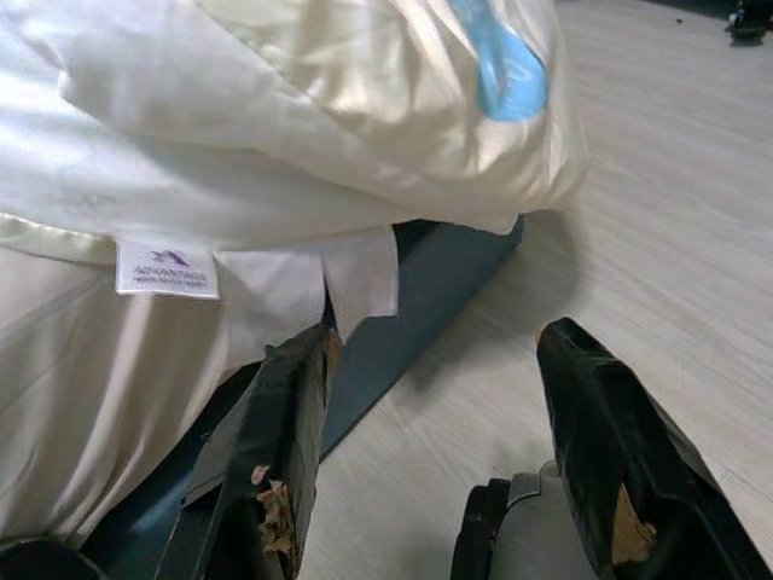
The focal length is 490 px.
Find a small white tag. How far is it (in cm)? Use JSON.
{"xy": [146, 271], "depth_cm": 19.7}
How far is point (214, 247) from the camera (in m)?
0.215
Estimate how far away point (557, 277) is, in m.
0.568
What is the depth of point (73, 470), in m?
0.280
